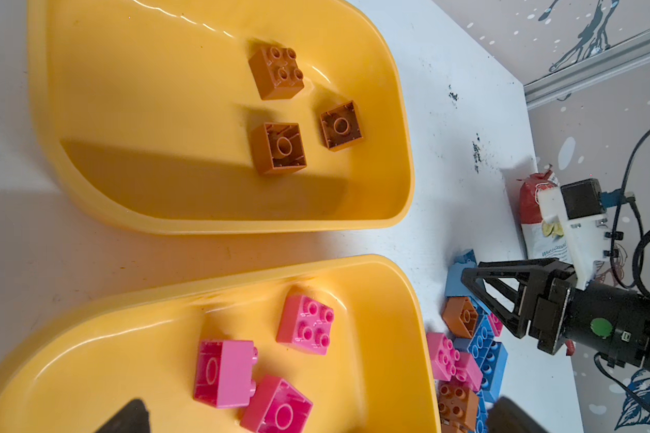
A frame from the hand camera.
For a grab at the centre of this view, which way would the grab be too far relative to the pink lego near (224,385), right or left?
right

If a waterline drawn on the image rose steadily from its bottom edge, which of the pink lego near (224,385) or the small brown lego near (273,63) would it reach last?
the small brown lego

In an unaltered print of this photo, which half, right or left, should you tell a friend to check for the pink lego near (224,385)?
left

